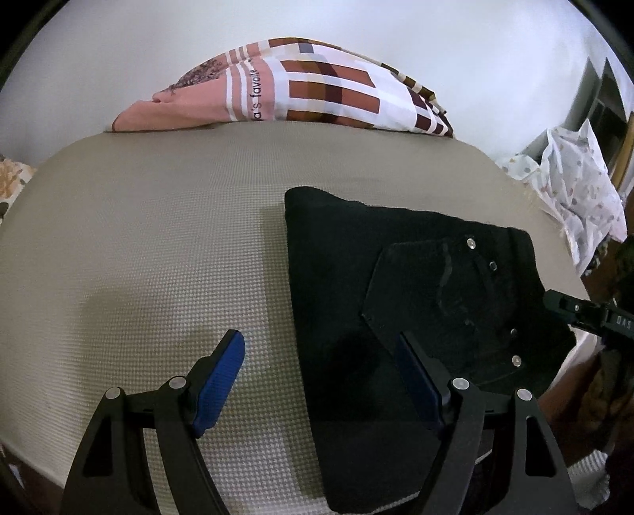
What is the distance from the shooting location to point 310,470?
10.9 cm

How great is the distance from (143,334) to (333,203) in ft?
0.570

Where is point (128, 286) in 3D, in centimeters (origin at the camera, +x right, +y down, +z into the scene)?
(-15.4, 1.4, 15.5)

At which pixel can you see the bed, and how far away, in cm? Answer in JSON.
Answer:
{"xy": [158, 245], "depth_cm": 18.3}

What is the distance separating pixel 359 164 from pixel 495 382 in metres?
0.298

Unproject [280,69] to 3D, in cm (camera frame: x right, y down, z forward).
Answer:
(-6.1, -32.4, 29.5)

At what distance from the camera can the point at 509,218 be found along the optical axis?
0.332 m

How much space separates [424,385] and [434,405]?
0.035 ft

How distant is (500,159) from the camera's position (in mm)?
684

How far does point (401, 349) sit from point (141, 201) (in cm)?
27.8

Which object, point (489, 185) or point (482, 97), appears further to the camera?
point (482, 97)

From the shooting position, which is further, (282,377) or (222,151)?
(222,151)

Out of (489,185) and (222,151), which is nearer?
(222,151)

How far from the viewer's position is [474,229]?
0.187m

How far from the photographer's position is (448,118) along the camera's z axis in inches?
22.25

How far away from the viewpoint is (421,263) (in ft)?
0.538

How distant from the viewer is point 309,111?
0.336 m

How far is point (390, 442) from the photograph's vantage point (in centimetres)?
9.9
